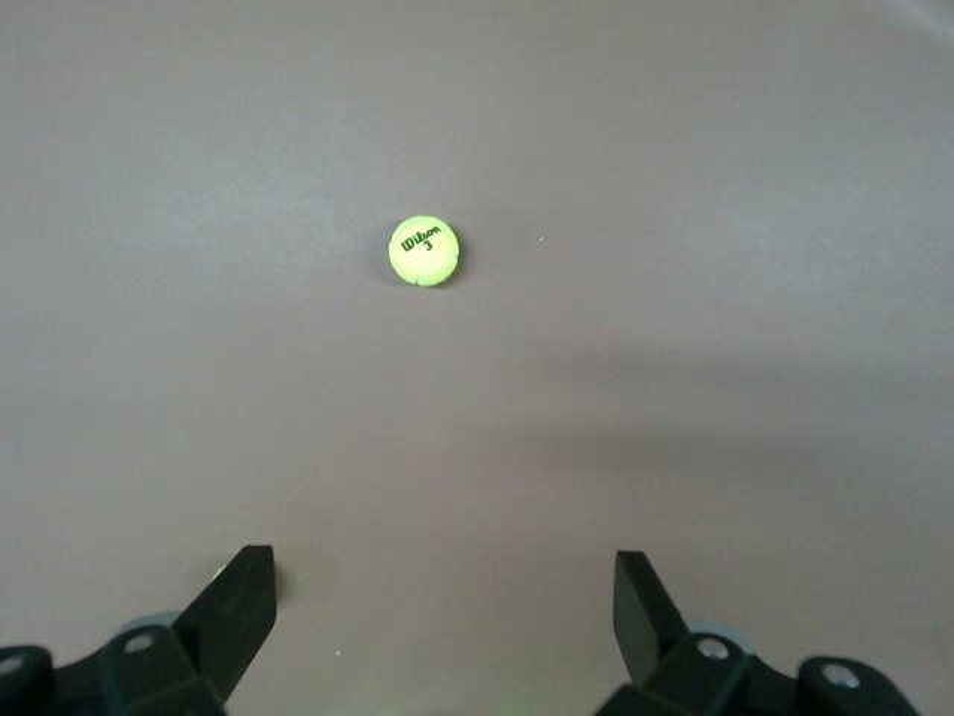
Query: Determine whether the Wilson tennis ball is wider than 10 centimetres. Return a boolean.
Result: false
